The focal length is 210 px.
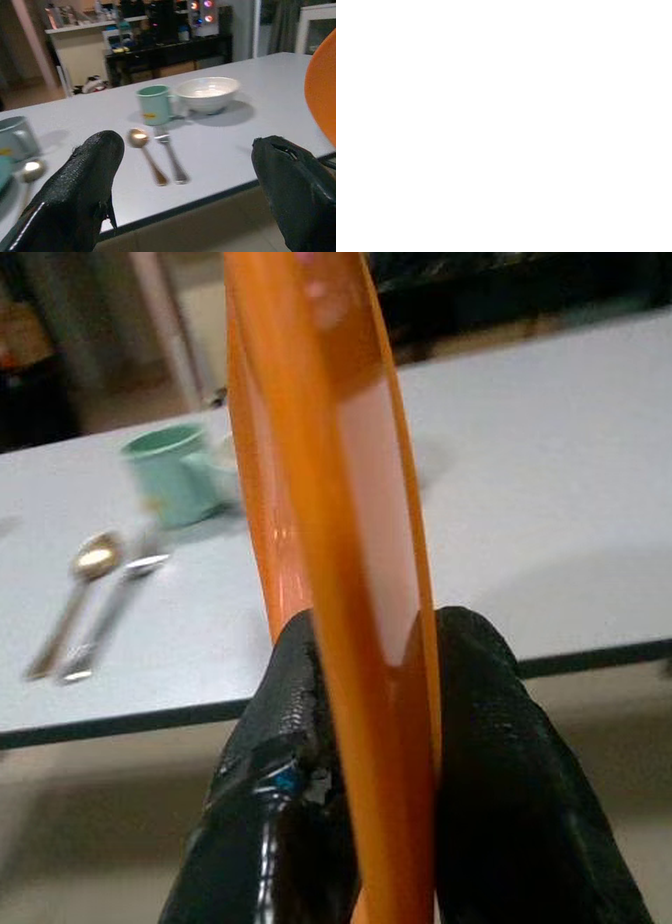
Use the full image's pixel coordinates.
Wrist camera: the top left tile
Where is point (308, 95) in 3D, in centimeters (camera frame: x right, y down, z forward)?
(18.2, -4.0, 27.7)

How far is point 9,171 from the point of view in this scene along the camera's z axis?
0.394 metres

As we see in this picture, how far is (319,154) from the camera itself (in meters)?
0.354

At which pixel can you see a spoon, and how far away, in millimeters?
(147, 154), 422 millimeters

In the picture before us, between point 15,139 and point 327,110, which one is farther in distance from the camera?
point 15,139

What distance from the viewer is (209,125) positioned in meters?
0.492

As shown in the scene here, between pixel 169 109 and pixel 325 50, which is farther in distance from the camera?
pixel 169 109

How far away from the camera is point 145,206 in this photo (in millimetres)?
313

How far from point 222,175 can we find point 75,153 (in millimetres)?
298

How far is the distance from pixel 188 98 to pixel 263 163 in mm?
411

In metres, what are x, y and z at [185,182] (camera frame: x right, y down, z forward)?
(0.026, 0.090, 0.340)

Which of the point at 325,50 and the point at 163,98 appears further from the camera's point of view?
the point at 163,98

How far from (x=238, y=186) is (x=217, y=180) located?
33 millimetres

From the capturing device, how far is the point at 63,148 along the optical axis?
495mm

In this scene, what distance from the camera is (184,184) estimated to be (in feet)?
1.105

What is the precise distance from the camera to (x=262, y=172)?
9.2 centimetres

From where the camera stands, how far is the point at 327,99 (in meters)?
0.270

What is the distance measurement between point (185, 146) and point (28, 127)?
33.6 cm
